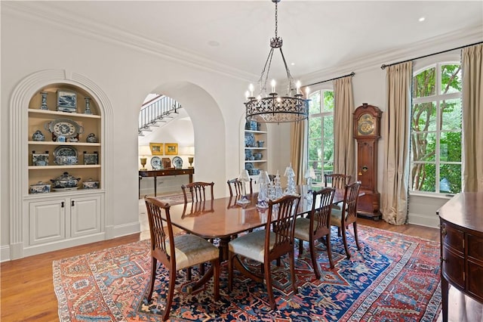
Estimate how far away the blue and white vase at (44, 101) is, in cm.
345.9
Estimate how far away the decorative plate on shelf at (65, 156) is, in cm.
366.6
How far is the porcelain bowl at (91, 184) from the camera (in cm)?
382.6
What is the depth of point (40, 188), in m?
3.40
